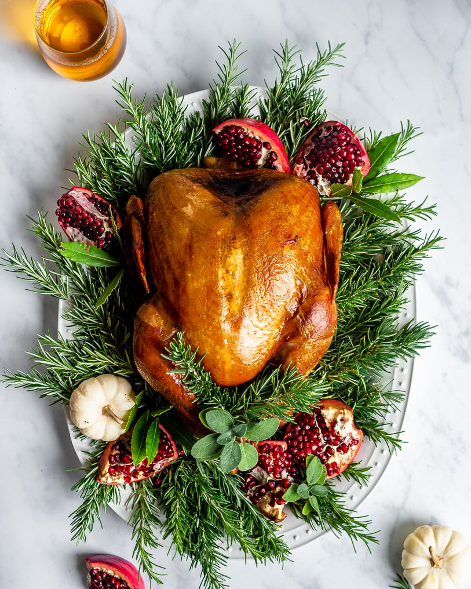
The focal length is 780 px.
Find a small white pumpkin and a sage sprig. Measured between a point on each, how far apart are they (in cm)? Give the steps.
Small white pumpkin: pixel (102, 406), depth: about 83.8 cm
Sage sprig: pixel (231, 439), depth: about 76.7 cm
Difference in the image plane: about 14.0 cm
Depth difference = 83.8 - 76.7 = 7.1 cm
Straight-line distance = sqrt(difference in the image plane^2 + depth difference^2) = sqrt(14.0^2 + 7.1^2) = 15.7 cm
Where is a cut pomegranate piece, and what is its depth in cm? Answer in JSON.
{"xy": [270, 479], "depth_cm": 85.9}
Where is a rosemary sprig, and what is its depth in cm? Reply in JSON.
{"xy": [297, 94], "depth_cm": 85.9}
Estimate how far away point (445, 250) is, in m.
0.935
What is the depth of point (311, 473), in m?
0.836
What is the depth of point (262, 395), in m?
0.777
